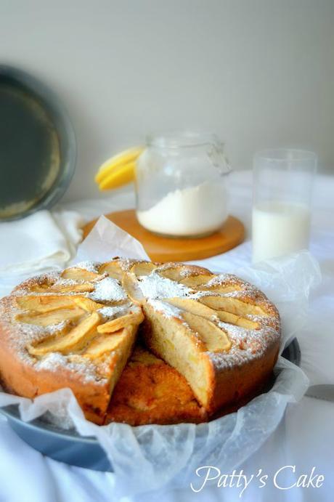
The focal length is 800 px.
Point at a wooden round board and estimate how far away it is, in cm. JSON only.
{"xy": [178, 244], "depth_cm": 99.8}
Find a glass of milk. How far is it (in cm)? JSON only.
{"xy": [281, 201], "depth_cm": 97.7}
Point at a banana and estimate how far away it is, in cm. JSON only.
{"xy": [118, 169], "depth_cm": 104.2}
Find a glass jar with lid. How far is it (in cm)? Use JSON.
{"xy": [182, 184], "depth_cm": 100.8}
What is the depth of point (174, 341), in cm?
72.1
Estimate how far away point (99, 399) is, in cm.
66.4
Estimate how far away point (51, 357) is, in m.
0.680
